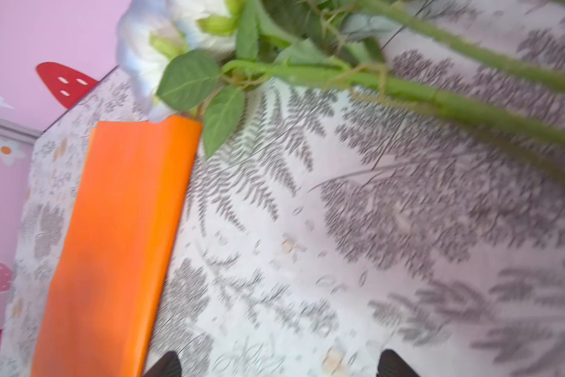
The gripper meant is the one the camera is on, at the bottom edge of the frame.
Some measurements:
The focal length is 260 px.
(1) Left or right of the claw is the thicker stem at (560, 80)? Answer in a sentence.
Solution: To center on the thicker stem at (560, 80), the arm must translate right.
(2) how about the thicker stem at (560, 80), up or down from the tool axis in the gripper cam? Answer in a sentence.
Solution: In the wrist camera frame, the gripper points at the thicker stem at (560, 80) by going up.
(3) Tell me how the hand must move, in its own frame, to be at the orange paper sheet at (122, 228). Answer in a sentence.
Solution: In the end effector's own frame, reaching the orange paper sheet at (122, 228) takes a move of 15.9 centimetres left, 3.9 centimetres down and 17.3 centimetres forward.
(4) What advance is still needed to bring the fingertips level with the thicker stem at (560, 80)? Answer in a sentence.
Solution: Along the gripper's pointing direction, the thicker stem at (560, 80) lies ahead of the fingertips by 4.9 centimetres.
